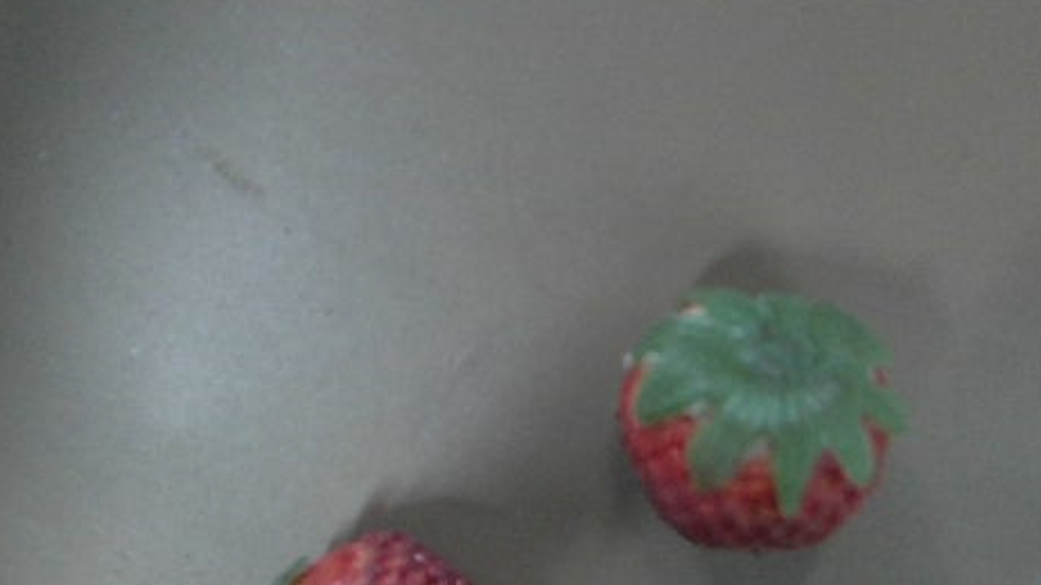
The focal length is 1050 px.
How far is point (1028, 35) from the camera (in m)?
0.120
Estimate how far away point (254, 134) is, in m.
0.136
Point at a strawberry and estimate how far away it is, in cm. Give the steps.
Pixel: (759, 412)
Opposite edges: (619, 410), (898, 432)
Size in pixels = √((898 − 619)² + (432 − 410)²) = 280 px
True size ≈ 3.0 cm
Distance = focal length × true size ÷ size in pixels = 1050 × 3.0 ÷ 280 = 11.2 cm
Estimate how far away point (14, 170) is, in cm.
14.2
